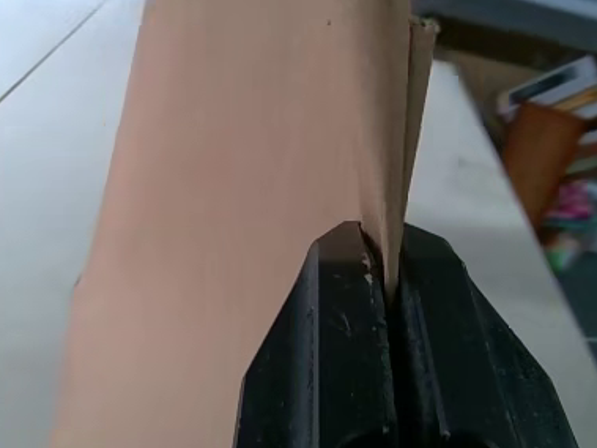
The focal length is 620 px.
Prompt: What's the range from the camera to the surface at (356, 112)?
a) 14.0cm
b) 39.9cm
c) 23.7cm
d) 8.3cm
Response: d

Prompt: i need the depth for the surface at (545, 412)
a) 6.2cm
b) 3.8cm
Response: a

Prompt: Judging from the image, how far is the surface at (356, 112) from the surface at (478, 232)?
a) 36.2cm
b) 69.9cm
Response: a

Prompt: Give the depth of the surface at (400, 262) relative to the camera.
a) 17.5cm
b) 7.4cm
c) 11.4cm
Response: b

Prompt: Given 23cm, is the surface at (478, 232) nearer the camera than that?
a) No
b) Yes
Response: a

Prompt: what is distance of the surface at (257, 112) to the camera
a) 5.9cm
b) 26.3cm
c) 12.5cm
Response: c

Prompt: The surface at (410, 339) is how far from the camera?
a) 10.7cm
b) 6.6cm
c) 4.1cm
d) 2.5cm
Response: b

